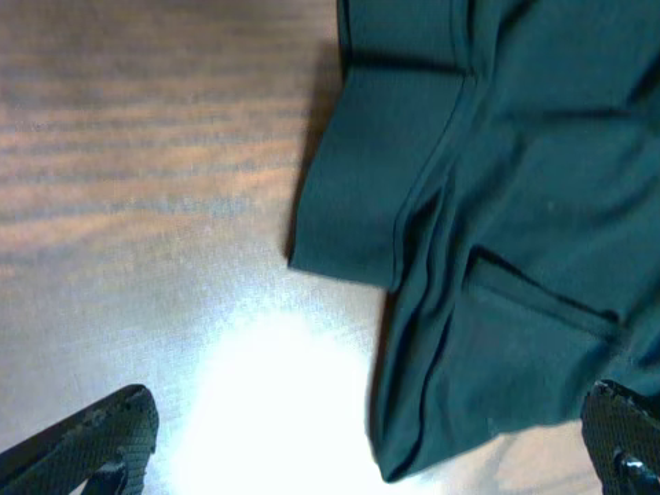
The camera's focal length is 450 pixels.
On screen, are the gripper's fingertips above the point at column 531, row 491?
yes
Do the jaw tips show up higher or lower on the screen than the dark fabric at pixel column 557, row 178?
lower
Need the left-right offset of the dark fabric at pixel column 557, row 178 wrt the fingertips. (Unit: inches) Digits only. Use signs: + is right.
+5.0
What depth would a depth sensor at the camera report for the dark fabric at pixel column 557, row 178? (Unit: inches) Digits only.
11.8
